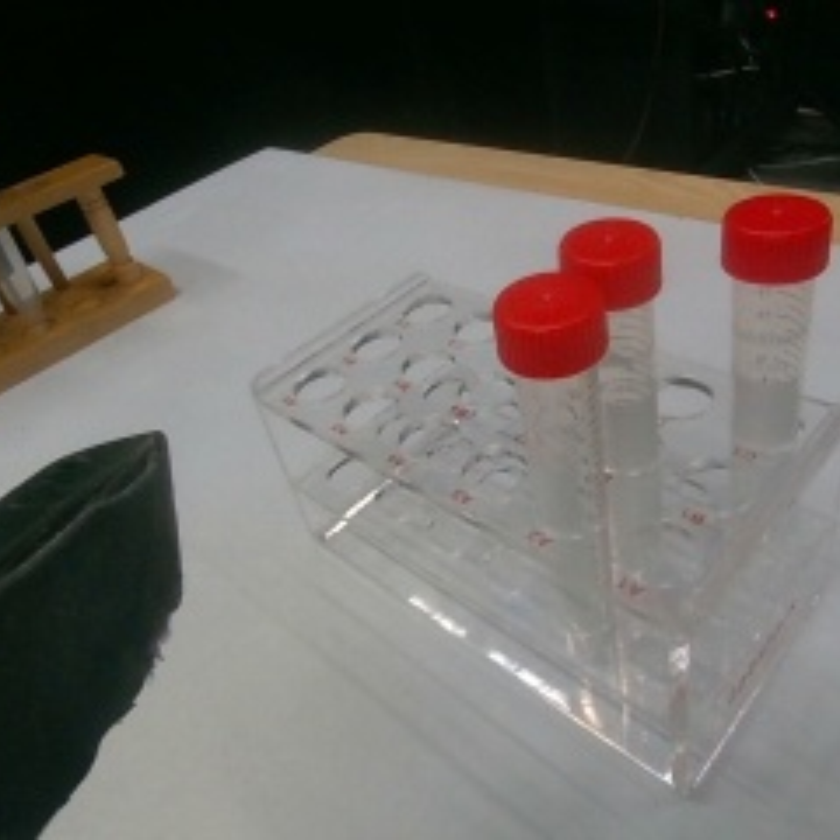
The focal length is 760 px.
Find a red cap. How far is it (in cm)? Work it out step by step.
Position in the image: (775, 225)
Edge pixels: (722, 238), (827, 238)
Apparent span = 827 − 722 = 105 px
Actual span ≈ 1.9 cm
Depth = focal length × actual span / apparent span = 760 × 1.9 / 105 = 13.8 cm
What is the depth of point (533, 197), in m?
0.49
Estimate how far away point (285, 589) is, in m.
0.27
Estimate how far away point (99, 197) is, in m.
0.42
